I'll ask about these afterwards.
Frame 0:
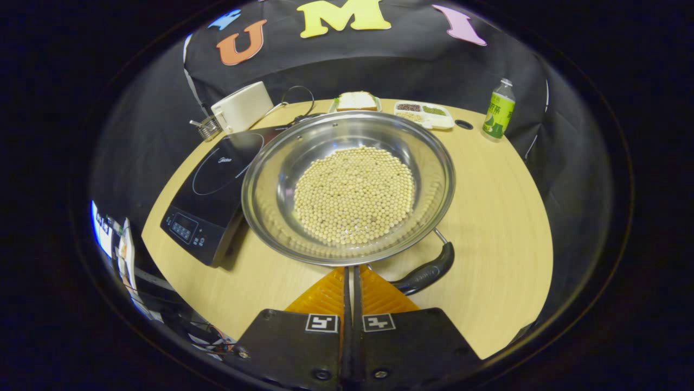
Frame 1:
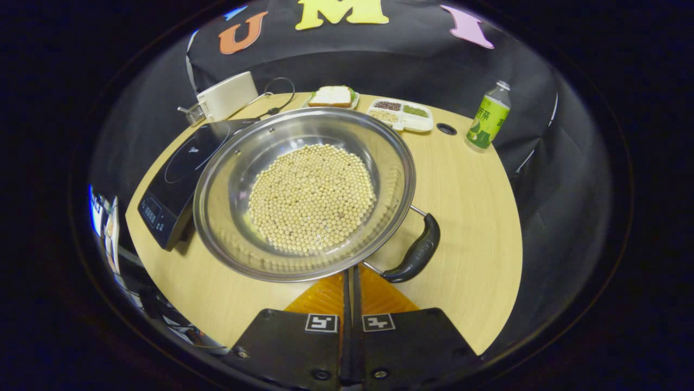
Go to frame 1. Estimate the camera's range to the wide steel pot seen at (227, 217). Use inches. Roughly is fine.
7 inches
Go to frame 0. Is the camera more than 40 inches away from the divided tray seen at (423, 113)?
No
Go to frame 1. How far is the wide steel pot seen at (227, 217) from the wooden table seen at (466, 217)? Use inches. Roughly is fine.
13 inches
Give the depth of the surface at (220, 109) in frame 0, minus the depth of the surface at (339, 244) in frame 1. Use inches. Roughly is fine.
7 inches
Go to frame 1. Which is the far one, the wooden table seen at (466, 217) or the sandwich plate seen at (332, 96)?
The sandwich plate
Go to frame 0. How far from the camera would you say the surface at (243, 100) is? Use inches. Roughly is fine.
16 inches
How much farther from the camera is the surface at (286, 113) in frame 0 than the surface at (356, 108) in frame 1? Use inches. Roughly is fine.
4 inches
